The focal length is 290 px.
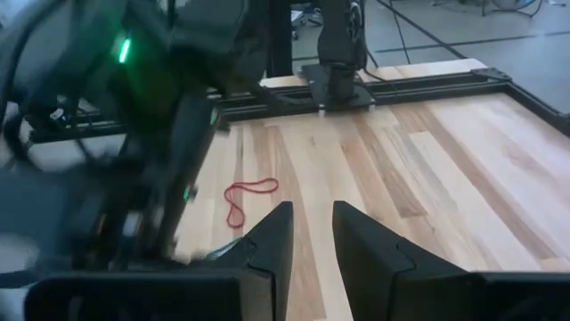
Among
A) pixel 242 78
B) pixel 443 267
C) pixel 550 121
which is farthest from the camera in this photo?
pixel 550 121

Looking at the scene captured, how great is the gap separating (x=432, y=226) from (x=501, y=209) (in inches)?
4.24

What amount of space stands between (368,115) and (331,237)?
306mm

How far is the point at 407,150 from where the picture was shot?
1.672ft

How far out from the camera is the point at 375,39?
10.470 ft

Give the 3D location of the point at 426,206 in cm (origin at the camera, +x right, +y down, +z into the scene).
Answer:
(20.3, 6.3, 41.6)

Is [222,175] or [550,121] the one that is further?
[550,121]

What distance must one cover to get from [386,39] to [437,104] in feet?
9.695

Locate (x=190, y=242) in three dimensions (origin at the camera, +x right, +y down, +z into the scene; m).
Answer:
(-0.131, 0.108, 0.392)

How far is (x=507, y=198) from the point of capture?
419 millimetres

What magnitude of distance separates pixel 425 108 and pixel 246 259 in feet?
2.083

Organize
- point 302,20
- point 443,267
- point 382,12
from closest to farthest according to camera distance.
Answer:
point 443,267, point 302,20, point 382,12

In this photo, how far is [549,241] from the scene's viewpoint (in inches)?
14.37

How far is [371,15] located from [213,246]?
416.1cm

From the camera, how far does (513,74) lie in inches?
96.38

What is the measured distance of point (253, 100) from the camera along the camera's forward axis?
0.626m

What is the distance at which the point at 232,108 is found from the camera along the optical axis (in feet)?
2.017

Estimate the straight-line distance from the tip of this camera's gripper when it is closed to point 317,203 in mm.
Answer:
327

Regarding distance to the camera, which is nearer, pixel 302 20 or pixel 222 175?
pixel 222 175

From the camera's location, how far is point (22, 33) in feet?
0.445

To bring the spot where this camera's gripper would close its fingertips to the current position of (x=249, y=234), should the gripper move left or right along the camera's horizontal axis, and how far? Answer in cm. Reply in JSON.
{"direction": "left", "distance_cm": 2.0}

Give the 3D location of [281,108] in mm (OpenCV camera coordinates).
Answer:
(-9, -114, 606)

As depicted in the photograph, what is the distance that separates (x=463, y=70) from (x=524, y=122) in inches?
8.14

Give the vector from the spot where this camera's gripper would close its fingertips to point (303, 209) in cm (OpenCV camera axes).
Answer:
(1.5, 5.1, 31.5)

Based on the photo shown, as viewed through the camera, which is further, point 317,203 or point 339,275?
point 317,203

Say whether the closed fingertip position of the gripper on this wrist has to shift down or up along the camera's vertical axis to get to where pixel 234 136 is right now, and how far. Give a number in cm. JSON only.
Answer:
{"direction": "up", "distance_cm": 6.9}

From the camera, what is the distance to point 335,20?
49.7 cm
